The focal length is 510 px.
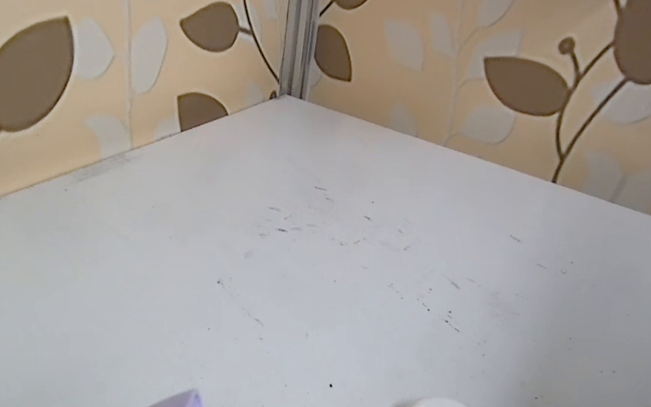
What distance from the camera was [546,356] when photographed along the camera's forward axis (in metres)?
0.37

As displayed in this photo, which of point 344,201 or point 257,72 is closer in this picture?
point 344,201

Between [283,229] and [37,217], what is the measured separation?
0.22 metres

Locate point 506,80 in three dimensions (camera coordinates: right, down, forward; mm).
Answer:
(226, -139, 722)

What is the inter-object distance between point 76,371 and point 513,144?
62.7cm

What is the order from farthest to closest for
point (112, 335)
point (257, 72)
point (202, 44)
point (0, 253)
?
1. point (257, 72)
2. point (202, 44)
3. point (0, 253)
4. point (112, 335)

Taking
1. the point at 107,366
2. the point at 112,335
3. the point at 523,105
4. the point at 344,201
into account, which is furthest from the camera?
the point at 523,105

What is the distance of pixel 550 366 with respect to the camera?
0.36 metres

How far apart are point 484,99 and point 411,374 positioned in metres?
0.49

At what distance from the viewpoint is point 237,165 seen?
564 millimetres

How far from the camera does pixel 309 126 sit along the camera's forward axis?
0.70 metres

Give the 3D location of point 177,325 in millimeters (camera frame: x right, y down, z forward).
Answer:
(-102, 79, 330)

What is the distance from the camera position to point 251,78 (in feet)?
2.54

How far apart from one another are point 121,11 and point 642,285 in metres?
0.56

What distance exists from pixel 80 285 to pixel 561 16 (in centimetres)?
61.0

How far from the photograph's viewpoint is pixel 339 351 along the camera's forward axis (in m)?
0.34

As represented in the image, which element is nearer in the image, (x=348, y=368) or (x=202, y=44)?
(x=348, y=368)

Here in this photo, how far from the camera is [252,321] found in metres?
0.35

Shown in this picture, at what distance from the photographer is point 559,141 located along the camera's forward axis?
70.9cm

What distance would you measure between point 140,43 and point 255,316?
0.36 metres

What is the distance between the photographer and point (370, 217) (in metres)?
0.51

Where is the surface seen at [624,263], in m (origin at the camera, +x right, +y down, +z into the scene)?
(0.275, 0.058, 0.508)

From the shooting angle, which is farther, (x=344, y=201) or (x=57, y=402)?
(x=344, y=201)
